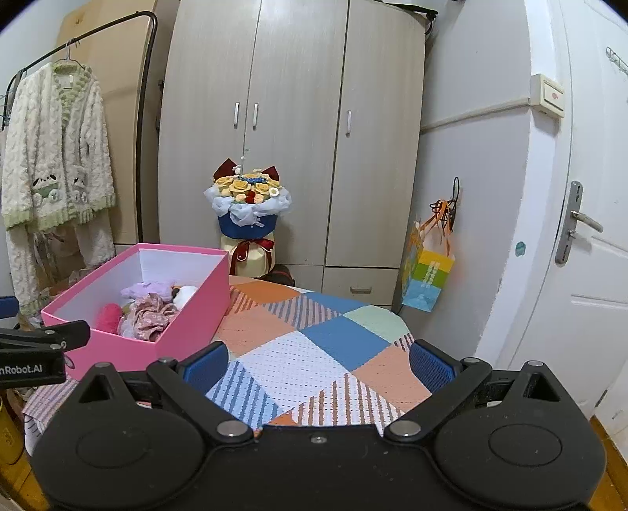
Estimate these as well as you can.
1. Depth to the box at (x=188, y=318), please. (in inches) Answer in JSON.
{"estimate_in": 13.1}
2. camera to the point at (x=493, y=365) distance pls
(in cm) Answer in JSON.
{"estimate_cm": 69.2}
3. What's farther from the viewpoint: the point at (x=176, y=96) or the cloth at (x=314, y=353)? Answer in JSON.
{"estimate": "point at (x=176, y=96)"}
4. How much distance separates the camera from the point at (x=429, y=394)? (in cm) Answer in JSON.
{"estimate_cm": 37.9}
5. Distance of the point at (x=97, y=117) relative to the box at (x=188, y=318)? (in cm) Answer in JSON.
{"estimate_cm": 111.0}
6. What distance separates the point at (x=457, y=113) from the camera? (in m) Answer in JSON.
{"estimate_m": 0.806}
